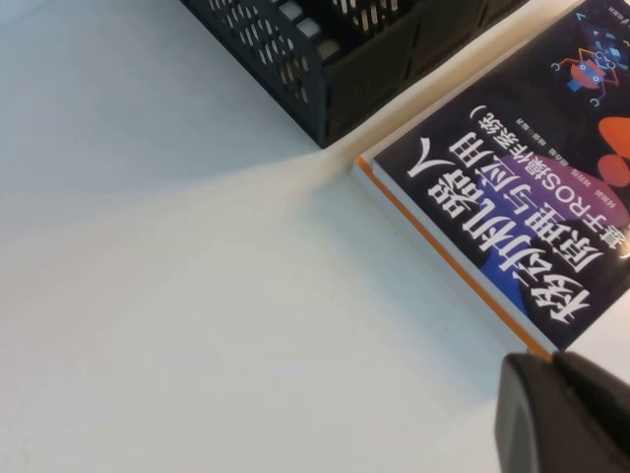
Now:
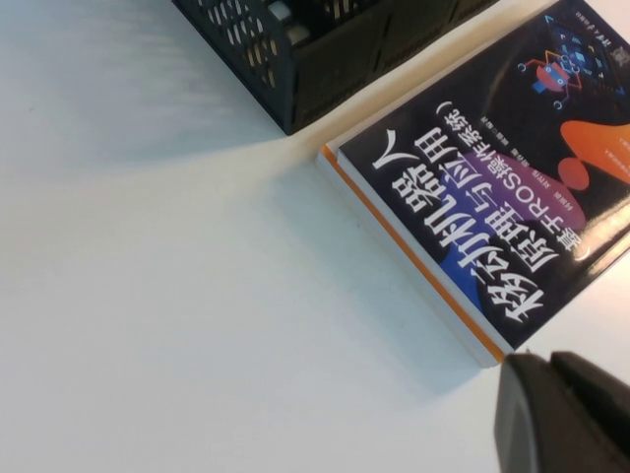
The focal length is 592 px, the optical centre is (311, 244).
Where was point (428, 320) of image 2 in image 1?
[472, 325]
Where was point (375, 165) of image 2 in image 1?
[410, 173]
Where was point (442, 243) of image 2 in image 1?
[482, 248]
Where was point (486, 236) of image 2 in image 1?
[527, 239]
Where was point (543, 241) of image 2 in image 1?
[587, 241]
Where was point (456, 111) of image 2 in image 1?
[490, 115]
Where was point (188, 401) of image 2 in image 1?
[237, 413]
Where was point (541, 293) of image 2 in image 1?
[587, 293]
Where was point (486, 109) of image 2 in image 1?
[521, 111]
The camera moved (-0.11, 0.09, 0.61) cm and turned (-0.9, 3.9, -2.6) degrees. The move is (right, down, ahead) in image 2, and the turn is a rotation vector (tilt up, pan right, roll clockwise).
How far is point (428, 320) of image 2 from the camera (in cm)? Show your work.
Match in image 1: (472, 325)
Lens distortion: small
Corrected for the turn = (472, 325) rotated by (0.9, -3.9, 2.6) degrees = (426, 321)
Parallax in x = 426 - 428 = -2 px, too small to triangulate
Depth ≈ 41.4 cm
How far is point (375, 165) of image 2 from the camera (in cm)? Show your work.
Match in image 1: (410, 173)
Lens distortion: small
Corrected for the turn = (410, 173) rotated by (0.9, -3.9, 2.6) degrees = (372, 168)
Parallax in x = 372 - 375 = -3 px, too small to triangulate
Depth ≈ 41.1 cm
